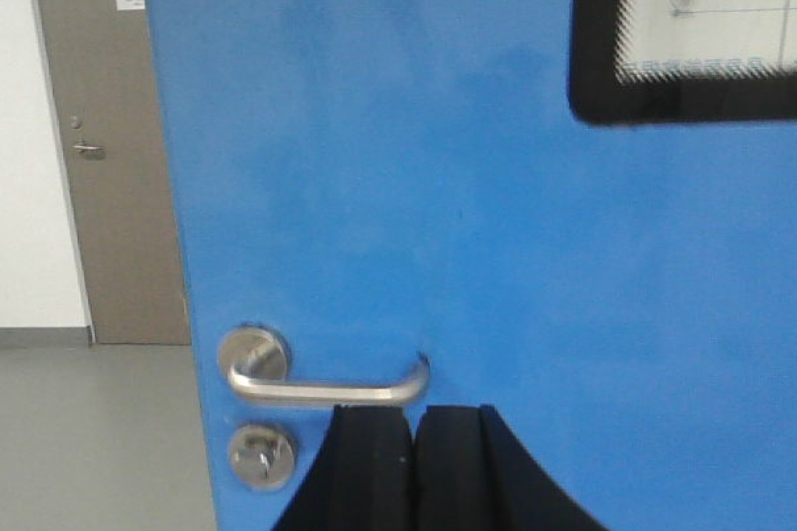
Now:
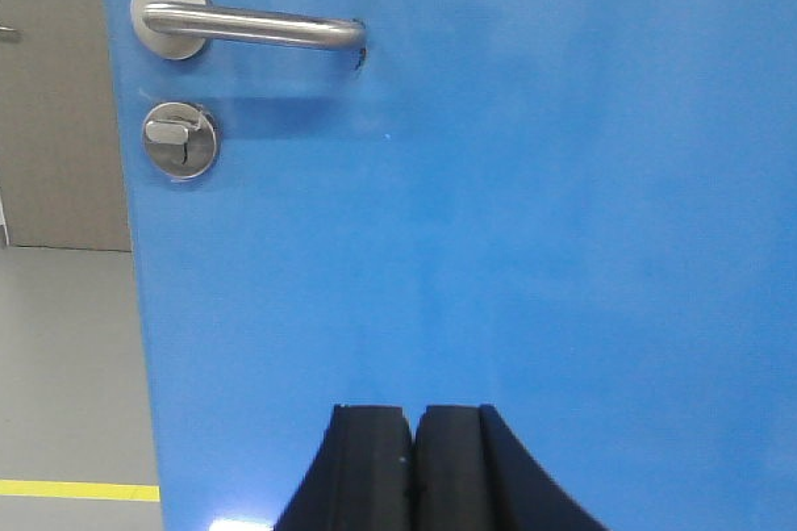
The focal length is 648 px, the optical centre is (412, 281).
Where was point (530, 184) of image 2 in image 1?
[598, 491]
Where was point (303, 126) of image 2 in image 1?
hidden
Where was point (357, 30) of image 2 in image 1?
[422, 392]
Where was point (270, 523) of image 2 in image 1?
out of view
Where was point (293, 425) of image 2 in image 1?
out of view
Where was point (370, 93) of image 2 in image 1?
hidden
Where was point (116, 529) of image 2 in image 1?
out of view
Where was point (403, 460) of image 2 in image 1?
on the gripper
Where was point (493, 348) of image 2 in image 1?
out of view
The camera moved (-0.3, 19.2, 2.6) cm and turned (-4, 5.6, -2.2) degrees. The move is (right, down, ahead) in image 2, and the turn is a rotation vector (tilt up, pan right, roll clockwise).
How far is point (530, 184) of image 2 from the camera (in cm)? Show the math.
Match in image 1: (598, 491)
Lens distortion: small
Without the rotation = (598, 491) rotated by (4, -5.6, 2.2) degrees = (521, 443)
Disparity in y = 443 - 184 = 259 px
Pixels from centre = 443 - 281 = 162 px
Depth = (focal length · move down - pixels from centre · move ahead) / disparity = (648 · 19.2 - 162 · 2.6) / 259 = (12441.6 - 421.2) / 259 = 12020.4 / 259 = 46.4 cm
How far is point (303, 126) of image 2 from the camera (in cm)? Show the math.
Match in image 1: hidden, so can't triangulate
Estimated depth ≈ 45.8 cm
